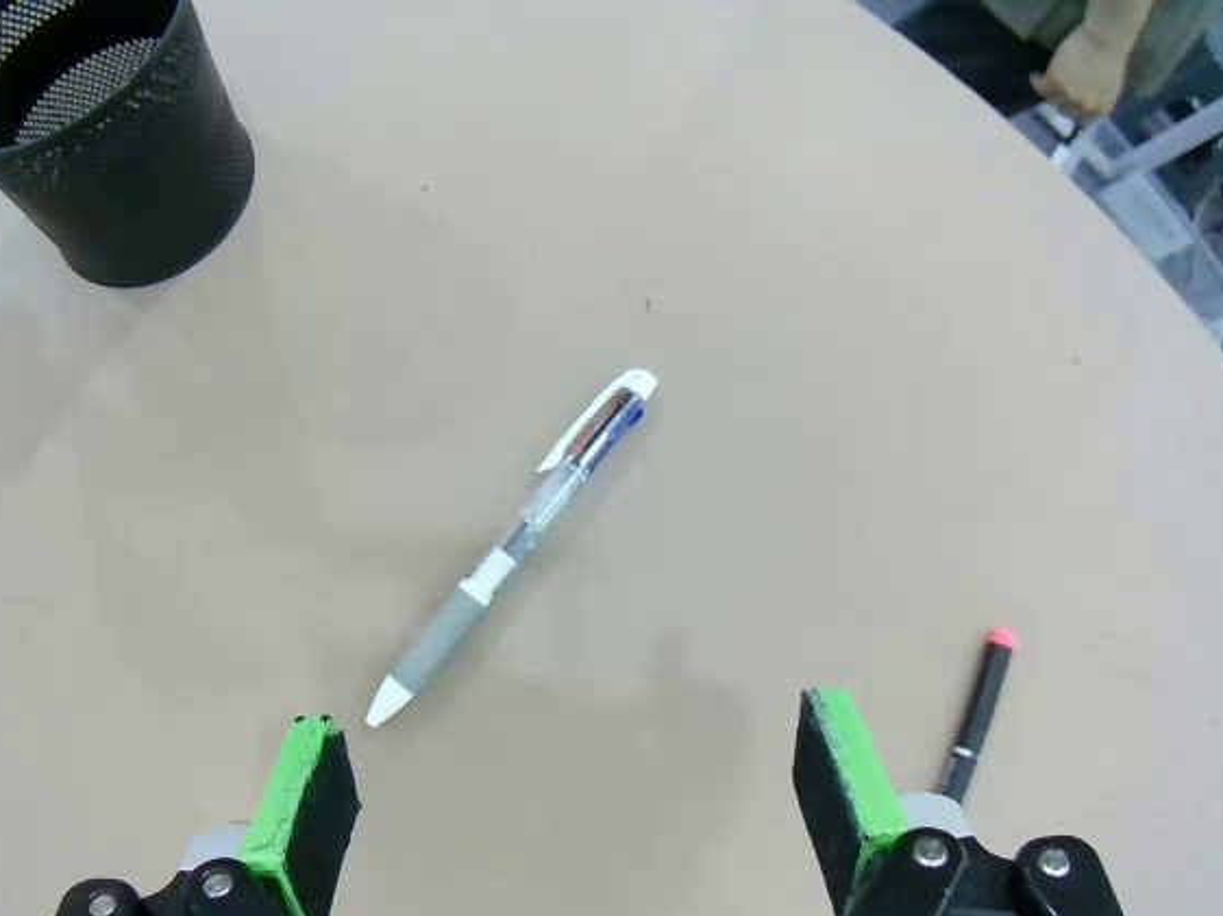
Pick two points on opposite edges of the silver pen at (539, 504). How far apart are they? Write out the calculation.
Actual span ≈ 14.5 cm
Edge pixels: (365, 723), (646, 370)
Apparent span = √((646 − 365)² + (723 − 370)²) = 451 px
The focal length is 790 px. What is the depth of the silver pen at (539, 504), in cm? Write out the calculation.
Depth = focal length × actual span ÷ apparent span = 790 × 14.5 ÷ 451 = 25.4 cm
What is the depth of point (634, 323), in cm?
25.9
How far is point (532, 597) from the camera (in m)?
0.247
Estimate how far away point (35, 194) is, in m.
0.168
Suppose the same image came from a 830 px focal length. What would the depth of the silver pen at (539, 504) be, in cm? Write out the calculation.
Depth = focal length × actual span ÷ apparent span = 830 × 14.5 ÷ 451 = 26.7 cm
